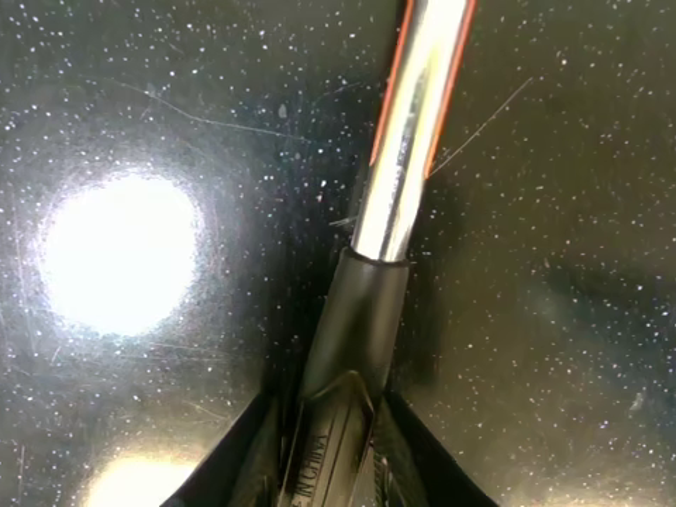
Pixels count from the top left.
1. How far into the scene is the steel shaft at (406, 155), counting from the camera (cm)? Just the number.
8.1
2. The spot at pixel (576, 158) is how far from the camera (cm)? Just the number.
8.9
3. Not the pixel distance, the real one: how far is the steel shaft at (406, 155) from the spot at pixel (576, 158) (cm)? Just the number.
3.5
